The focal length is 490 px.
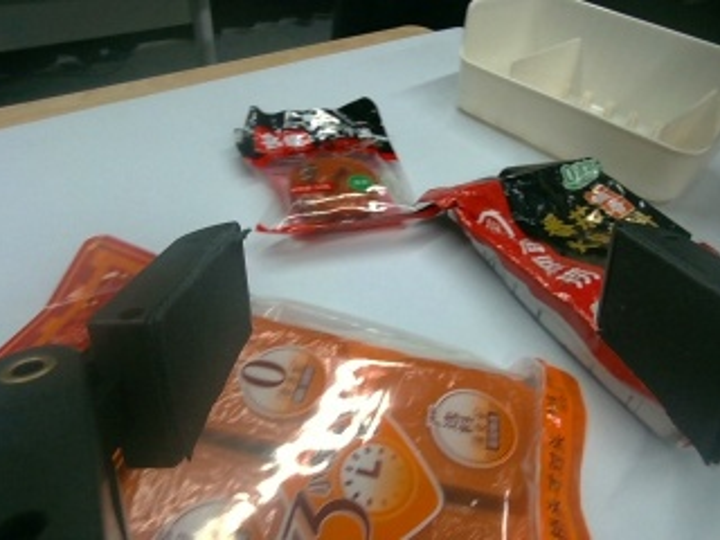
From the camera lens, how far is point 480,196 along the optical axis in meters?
0.306

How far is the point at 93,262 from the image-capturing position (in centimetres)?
25.5

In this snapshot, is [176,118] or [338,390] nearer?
[338,390]

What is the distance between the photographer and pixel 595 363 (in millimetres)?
235

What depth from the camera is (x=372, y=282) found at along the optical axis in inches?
11.18

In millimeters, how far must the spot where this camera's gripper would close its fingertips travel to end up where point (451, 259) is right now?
203

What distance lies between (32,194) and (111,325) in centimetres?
29.9

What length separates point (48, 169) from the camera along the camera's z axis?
33.6 cm

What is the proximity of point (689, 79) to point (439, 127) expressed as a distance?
228mm

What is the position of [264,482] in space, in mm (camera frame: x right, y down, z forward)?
(-33, 74, 173)

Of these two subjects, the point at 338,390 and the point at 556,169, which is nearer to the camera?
the point at 338,390

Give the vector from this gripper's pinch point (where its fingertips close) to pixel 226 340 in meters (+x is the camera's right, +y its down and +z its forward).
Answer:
(-0.039, 0.018, -0.010)

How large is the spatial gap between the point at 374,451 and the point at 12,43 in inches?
69.71

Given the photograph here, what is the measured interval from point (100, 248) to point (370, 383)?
6.19 inches

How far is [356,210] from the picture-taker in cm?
30.6

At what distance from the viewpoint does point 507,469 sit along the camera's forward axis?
0.184m

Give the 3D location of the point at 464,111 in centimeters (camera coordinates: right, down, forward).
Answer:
(9.9, -15.0, 45.5)

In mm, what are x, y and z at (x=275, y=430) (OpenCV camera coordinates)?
(-32, 61, 188)

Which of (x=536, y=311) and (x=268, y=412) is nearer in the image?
(x=268, y=412)

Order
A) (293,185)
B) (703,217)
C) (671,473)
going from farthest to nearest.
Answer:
1. (703,217)
2. (293,185)
3. (671,473)

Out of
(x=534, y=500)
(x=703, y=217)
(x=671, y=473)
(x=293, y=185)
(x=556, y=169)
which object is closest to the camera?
(x=534, y=500)

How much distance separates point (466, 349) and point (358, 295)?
67mm

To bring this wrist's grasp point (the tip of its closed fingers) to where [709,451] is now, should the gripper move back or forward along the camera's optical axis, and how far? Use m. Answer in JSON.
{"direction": "back", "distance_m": 0.034}

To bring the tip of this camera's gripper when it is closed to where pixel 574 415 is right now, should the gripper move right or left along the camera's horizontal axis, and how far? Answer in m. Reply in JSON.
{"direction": "right", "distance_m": 0.086}

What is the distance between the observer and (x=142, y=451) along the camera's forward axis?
0.079 meters

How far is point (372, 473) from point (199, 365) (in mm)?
112

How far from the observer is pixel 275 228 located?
29.0 cm
